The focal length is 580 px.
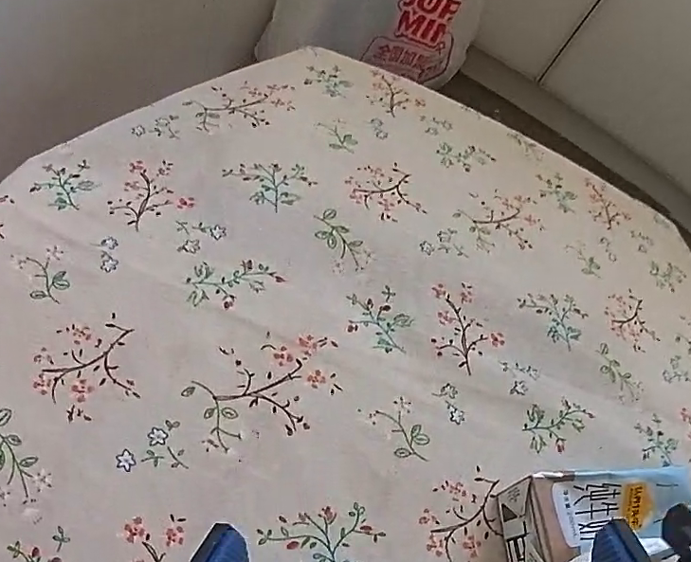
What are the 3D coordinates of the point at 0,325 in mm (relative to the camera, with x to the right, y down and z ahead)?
(-174, 14, 257)

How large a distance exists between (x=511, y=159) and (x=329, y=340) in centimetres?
24.8

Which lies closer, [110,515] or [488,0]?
[110,515]

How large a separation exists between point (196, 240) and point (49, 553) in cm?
18.3

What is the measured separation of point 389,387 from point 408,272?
8.0 cm

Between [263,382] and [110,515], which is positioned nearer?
[110,515]

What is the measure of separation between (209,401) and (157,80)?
20.44 inches

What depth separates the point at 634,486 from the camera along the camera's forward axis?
27.5 cm

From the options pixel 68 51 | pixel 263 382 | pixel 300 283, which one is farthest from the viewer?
pixel 68 51

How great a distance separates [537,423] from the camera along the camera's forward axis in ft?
1.051

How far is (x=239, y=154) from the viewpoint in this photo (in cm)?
37.4

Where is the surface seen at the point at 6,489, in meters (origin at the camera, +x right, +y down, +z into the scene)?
(-0.154, 0.083, 0.216)

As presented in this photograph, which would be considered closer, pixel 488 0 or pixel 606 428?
pixel 606 428

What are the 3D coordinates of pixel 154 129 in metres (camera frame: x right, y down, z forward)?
(-0.128, -0.104, 0.369)

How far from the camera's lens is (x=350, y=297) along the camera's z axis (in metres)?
0.334

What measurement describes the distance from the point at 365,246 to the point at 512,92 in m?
0.762

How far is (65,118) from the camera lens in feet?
1.744

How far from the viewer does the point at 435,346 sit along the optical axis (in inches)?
12.92

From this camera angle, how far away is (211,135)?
1.244 ft

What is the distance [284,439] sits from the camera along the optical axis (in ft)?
0.887

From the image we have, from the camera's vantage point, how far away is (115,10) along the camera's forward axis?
0.500 metres

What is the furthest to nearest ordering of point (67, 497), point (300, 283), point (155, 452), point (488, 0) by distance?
point (488, 0) → point (300, 283) → point (155, 452) → point (67, 497)

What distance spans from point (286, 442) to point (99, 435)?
0.090 metres
